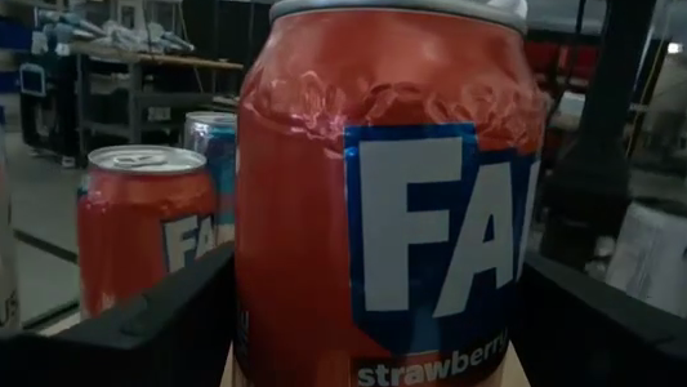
depth reading for the point at (59, 225) (inches): 100
depth reading for the point at (150, 247) (inches): 7
depth reading for the point at (503, 155) (inches): 3
depth reading for the point at (282, 103) (inches): 3
depth reading for the point at (312, 325) (inches): 3
depth reading for the point at (331, 272) (inches): 3
distance the point at (331, 272) to the point at (59, 225) (inches): 119
direct distance the point at (177, 314)–the point at (312, 325) (inches): 1
